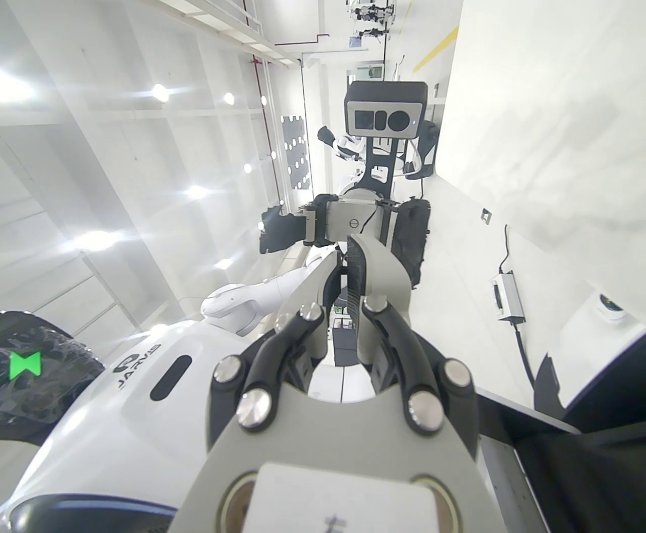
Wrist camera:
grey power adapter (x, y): (505,298)
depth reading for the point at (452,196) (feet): 8
